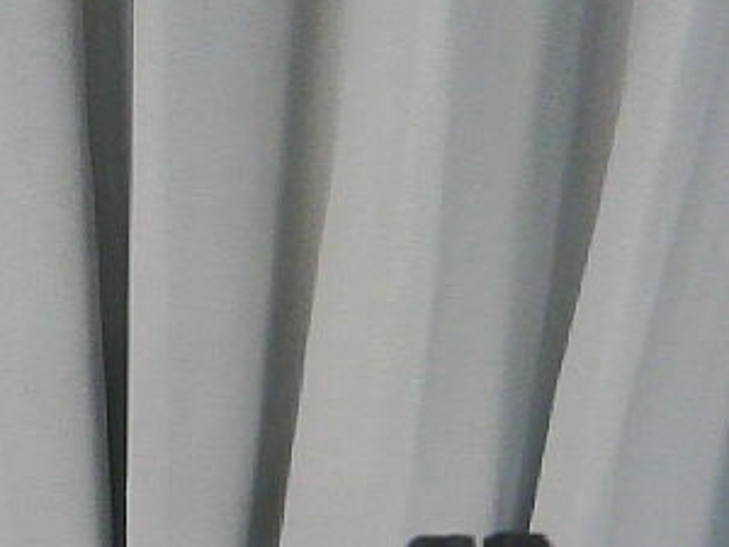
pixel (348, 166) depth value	566 mm.
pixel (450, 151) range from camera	536 mm.
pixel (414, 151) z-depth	540 mm.
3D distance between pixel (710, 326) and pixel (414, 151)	160 mm.
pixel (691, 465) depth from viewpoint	569 mm.
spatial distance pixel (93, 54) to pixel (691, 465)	352 mm.
